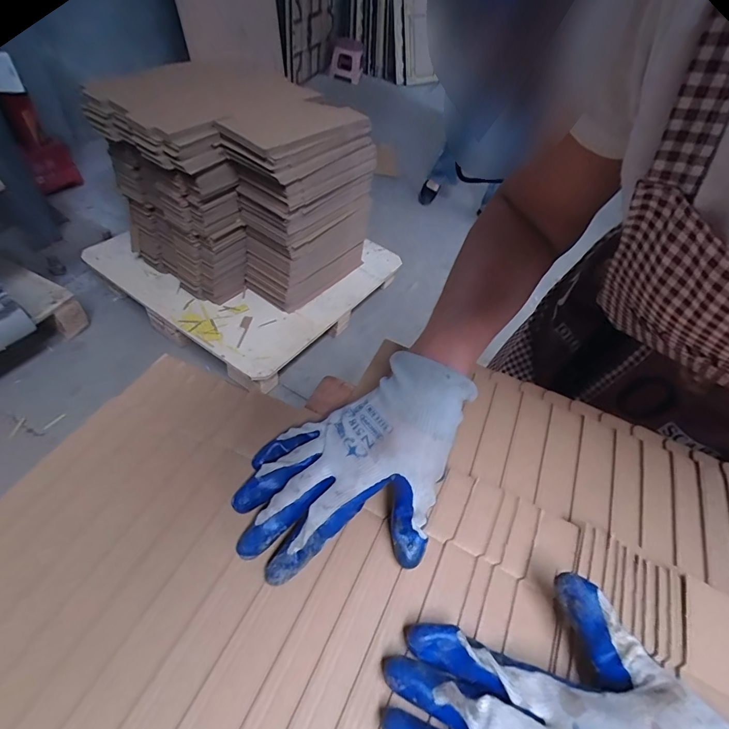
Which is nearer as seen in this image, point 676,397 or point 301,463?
point 301,463

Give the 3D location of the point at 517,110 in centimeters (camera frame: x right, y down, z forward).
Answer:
(75.4, -125.4, 193.9)

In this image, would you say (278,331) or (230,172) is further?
(278,331)

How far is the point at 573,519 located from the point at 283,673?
9.56 inches

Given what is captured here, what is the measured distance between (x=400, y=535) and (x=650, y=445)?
275mm

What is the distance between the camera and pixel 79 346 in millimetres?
1210

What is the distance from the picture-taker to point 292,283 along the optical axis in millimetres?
1259

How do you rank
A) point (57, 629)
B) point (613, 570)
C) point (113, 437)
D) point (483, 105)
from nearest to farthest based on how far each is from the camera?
point (57, 629) < point (613, 570) < point (113, 437) < point (483, 105)

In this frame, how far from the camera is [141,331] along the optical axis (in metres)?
1.296

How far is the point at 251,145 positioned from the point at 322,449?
36.95 inches

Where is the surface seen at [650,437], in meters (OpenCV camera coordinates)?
(0.282, 0.072, 0.388)

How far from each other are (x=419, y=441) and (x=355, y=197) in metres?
1.256

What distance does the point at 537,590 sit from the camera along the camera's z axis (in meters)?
0.268

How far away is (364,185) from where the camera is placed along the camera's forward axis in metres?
1.354

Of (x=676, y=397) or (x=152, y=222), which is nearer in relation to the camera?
(x=676, y=397)

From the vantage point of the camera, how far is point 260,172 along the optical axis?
101.2 cm

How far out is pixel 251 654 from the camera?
236 millimetres

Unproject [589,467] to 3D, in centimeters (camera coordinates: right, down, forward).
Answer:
(20.2, 9.3, 35.4)

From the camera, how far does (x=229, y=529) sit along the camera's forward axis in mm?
280

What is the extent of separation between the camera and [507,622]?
10.03 inches

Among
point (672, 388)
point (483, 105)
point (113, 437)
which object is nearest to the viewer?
point (113, 437)

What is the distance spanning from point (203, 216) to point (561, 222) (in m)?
1.016

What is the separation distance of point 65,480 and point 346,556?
219 millimetres
